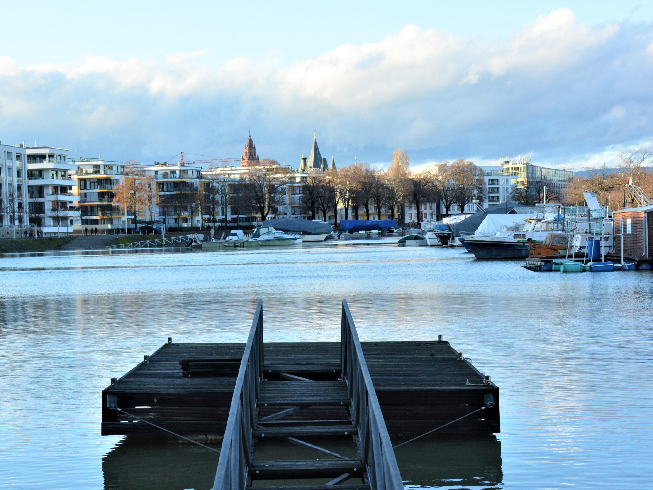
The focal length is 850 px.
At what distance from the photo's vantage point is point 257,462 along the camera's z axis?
8322 millimetres

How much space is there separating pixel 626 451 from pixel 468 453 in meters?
1.69

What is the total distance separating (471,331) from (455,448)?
954cm

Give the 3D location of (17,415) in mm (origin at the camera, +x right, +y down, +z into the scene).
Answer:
(-4227, 2323, 11494)

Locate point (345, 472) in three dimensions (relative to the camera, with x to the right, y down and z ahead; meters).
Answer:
(0.18, 2.16, 8.12)

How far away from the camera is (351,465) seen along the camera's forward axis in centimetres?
793

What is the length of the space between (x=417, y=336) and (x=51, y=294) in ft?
64.7

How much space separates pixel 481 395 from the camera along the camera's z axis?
403 inches

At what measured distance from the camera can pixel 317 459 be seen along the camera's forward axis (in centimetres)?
948

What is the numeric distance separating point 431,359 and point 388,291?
65.1 feet

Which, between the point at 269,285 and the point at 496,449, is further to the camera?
the point at 269,285

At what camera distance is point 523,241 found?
58306 millimetres

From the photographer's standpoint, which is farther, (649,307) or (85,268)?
(85,268)

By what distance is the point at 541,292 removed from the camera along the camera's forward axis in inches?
1209

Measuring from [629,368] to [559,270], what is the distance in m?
30.1

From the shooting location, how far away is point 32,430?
35.0 ft

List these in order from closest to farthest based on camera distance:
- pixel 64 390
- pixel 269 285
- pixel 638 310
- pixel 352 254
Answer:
pixel 64 390
pixel 638 310
pixel 269 285
pixel 352 254

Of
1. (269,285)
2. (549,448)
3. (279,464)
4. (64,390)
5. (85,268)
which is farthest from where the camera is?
(85,268)

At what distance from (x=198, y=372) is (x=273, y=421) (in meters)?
2.64

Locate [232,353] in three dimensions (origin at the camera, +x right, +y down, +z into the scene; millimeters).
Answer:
(-1524, 1760, 13815)

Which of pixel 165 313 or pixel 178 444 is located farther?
pixel 165 313

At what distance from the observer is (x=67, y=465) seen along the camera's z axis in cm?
931

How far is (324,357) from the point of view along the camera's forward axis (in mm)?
13417
